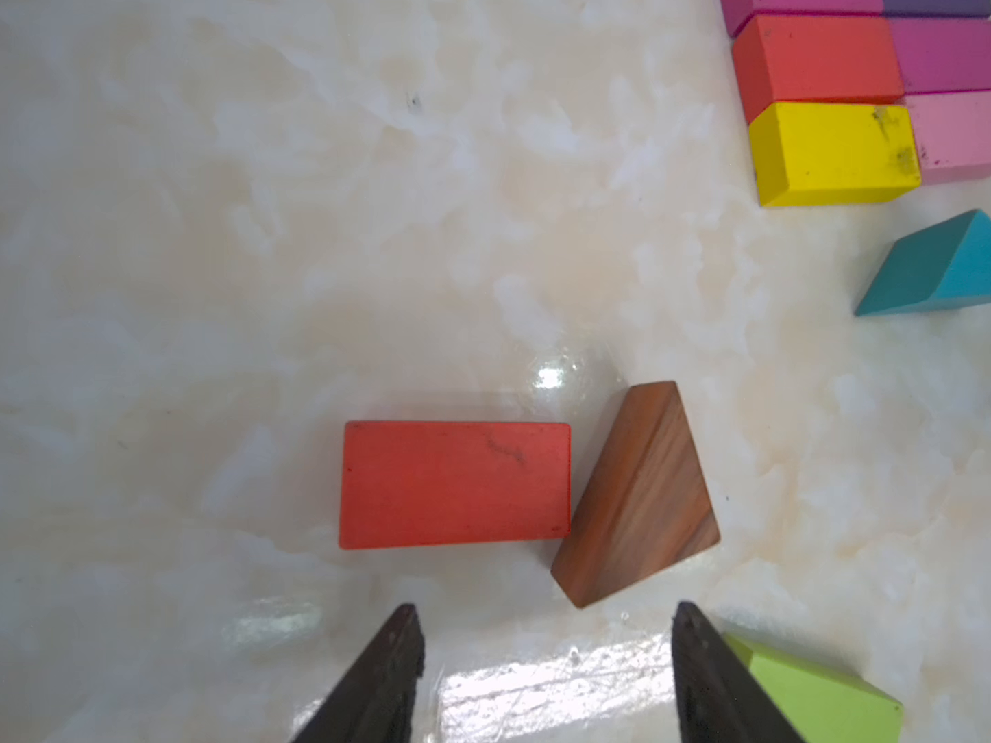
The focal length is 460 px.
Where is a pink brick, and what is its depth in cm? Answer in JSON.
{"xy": [950, 51], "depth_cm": 18.1}
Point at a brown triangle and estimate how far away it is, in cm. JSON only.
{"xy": [645, 520], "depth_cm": 11.8}
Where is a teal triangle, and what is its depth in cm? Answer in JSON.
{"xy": [955, 266], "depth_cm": 15.1}
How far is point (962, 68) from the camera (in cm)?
18.2
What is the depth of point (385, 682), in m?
0.075
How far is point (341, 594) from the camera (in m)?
0.124
